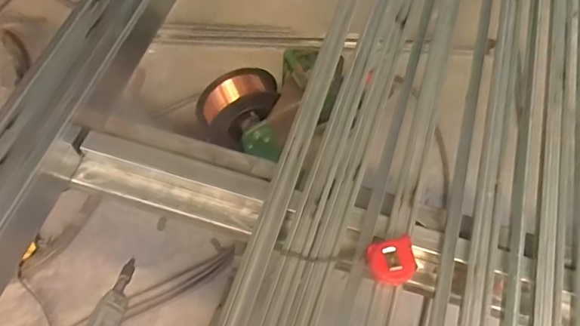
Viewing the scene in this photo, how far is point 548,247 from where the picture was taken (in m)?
0.77

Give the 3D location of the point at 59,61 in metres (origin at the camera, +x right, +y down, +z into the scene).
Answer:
(-0.431, -0.190, 0.898)

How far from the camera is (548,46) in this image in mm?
988

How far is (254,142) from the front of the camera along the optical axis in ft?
4.75

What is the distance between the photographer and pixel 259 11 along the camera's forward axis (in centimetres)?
223.8

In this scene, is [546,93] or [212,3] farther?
[212,3]

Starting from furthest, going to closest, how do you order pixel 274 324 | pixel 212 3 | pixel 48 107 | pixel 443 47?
pixel 212 3 > pixel 443 47 > pixel 48 107 > pixel 274 324

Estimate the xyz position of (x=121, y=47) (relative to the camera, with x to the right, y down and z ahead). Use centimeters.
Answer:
(-32.3, -22.2, 92.0)

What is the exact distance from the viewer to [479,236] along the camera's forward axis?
77.1 centimetres

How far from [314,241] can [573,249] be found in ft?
1.37

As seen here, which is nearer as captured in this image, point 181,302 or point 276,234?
point 276,234

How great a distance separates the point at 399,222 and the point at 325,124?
8.83 inches

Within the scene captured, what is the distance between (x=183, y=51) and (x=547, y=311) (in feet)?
5.27

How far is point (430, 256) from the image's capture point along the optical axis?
0.84 metres

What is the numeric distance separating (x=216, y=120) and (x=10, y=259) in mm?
732

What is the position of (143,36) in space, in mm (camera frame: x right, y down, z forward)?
(-302, -261, 994)

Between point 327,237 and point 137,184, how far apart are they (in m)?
0.36

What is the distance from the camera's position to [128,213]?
158.9 cm

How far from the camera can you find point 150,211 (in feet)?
5.25

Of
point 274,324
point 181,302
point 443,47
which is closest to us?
point 274,324

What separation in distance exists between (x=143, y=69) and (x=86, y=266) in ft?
2.57

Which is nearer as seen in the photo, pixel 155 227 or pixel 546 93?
pixel 546 93

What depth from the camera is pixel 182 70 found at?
1938 mm
